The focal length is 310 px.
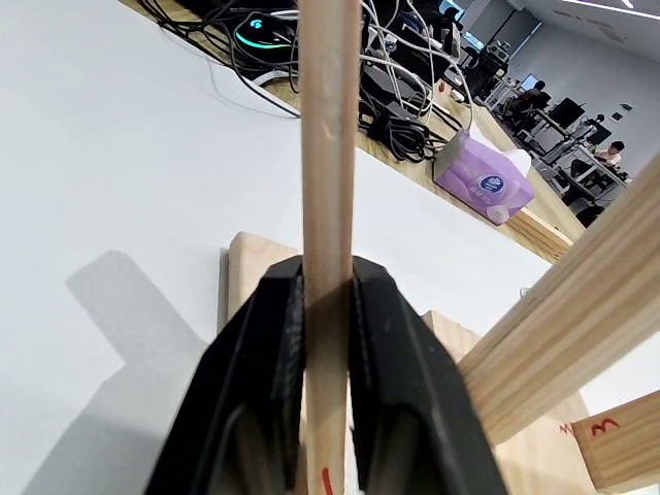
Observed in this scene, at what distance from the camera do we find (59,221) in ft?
0.47

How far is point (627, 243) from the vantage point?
104 mm

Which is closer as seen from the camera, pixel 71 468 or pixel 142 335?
pixel 71 468

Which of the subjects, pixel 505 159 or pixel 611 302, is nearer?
pixel 611 302

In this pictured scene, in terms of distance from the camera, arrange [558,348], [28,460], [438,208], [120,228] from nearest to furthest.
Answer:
[28,460]
[558,348]
[120,228]
[438,208]

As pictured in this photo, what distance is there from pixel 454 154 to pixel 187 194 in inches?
15.23

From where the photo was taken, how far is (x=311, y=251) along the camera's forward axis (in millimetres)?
73

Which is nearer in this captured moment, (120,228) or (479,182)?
(120,228)

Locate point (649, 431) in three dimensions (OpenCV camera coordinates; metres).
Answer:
(0.178, 0.097, 0.170)

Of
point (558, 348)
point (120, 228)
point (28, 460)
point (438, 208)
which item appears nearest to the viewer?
point (28, 460)

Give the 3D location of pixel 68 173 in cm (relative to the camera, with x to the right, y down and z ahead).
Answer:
(-13.3, -4.2, 16.0)

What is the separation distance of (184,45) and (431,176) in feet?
1.17

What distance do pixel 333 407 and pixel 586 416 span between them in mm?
231

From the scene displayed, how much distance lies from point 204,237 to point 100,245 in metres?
0.05

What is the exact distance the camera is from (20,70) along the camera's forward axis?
0.604 feet

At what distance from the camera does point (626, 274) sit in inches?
4.08

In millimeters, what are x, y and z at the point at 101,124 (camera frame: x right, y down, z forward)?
(-140, -82, 192)

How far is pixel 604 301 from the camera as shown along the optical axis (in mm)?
109

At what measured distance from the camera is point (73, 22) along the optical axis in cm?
24.3

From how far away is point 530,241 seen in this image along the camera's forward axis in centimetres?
50.6

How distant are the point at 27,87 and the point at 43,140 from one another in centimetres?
5.0

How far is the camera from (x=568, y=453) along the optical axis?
0.18 m

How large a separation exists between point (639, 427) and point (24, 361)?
0.29 m
